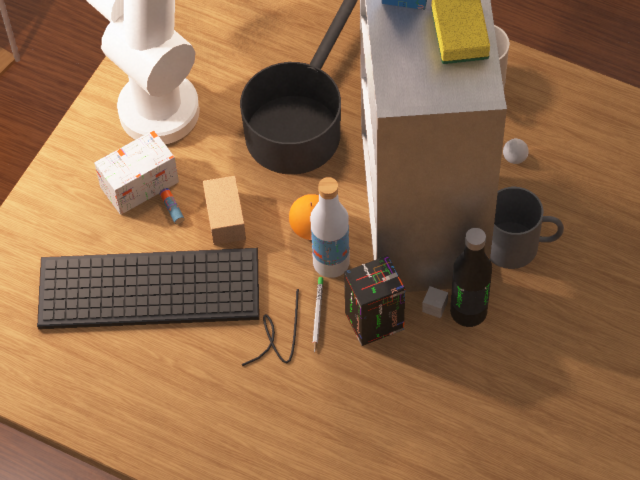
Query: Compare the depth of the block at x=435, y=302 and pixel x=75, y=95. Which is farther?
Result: Pixel x=75, y=95 is further away.
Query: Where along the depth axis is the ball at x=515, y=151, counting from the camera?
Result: Estimated at 9.8 feet.
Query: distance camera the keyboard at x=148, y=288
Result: I'd estimate 9.5 feet.
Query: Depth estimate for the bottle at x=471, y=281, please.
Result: 8.9 feet, roughly.
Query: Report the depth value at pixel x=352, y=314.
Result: That's 9.2 feet.
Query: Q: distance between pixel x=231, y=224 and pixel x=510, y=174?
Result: Estimated: 1.6 feet.
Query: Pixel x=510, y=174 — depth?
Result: Pixel x=510, y=174 sits about 9.8 feet away.
